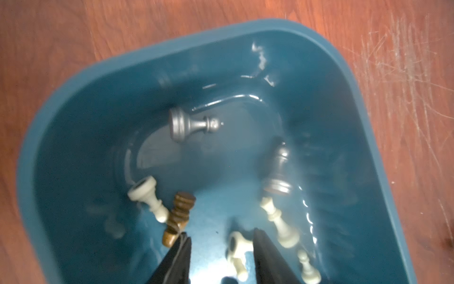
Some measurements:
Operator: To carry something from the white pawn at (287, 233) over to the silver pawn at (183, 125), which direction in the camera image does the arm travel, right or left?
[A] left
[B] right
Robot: A
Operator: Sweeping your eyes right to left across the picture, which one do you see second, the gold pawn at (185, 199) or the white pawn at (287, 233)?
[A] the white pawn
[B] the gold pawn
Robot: B
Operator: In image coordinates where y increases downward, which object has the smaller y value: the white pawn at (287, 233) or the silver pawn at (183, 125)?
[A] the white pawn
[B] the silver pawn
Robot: B
